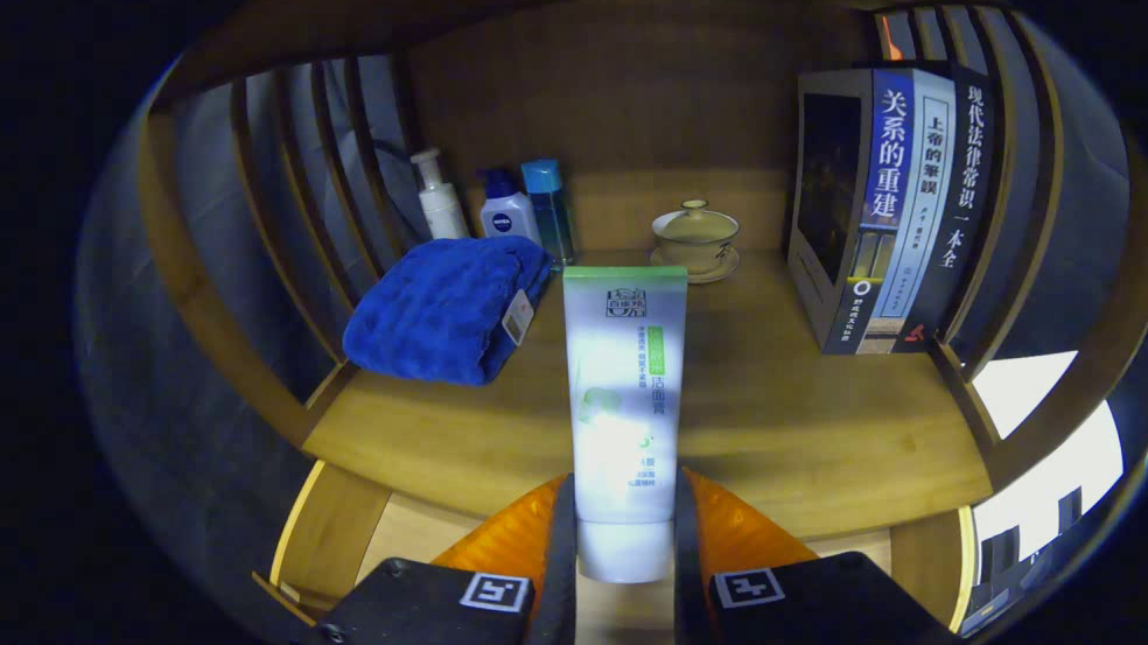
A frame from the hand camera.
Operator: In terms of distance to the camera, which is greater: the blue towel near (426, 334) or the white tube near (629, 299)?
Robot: The blue towel is more distant.
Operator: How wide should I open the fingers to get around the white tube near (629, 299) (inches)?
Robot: Around 1.3 inches across.
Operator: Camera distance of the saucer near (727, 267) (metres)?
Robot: Approximately 0.379 metres.
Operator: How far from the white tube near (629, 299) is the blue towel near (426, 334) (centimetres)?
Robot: It comes to 23.0 centimetres.
